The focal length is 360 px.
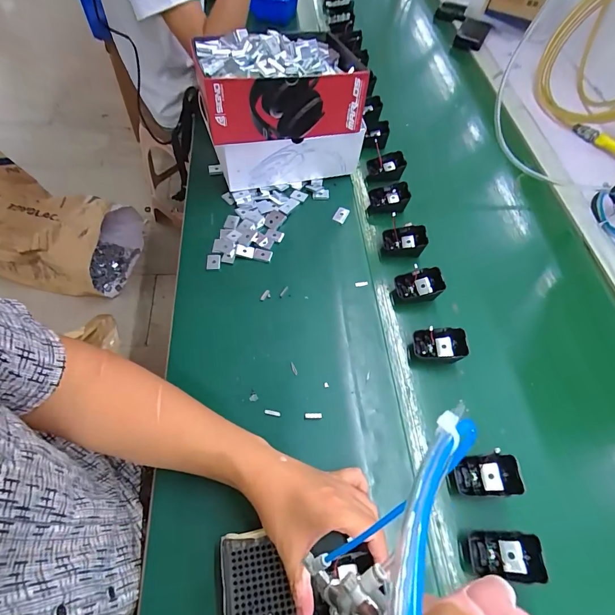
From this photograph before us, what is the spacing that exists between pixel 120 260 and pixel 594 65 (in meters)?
1.537

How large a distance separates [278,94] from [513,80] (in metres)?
0.735

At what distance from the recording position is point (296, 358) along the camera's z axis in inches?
19.66

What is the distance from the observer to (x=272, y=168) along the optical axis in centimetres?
60.1

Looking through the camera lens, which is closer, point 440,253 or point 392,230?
point 392,230

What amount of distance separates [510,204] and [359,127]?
349 millimetres

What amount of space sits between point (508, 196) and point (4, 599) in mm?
854

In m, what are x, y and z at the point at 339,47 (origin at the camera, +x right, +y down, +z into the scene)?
(0.053, -0.427, 0.597)

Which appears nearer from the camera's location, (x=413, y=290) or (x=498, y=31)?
(x=413, y=290)

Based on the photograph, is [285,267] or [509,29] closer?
[285,267]

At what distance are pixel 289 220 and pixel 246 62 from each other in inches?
9.36

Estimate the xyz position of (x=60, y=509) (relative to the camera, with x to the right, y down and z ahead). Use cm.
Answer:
(-19.8, 16.1, 29.0)

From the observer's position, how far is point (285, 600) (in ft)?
1.161

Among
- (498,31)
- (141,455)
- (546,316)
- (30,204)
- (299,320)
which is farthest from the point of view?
(30,204)

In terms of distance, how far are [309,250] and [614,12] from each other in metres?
0.925

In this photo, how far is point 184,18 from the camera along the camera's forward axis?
836 mm

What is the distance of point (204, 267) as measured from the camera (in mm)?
564

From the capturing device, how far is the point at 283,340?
51.1 centimetres

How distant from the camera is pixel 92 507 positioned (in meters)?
0.337

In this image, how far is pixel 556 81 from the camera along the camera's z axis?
85.9cm

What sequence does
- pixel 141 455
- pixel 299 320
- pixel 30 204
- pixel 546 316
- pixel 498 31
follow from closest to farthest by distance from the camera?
1. pixel 141 455
2. pixel 299 320
3. pixel 546 316
4. pixel 498 31
5. pixel 30 204

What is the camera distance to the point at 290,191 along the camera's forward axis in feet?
2.121

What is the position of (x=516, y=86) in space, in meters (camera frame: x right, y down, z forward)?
(0.518, -0.549, 0.902)
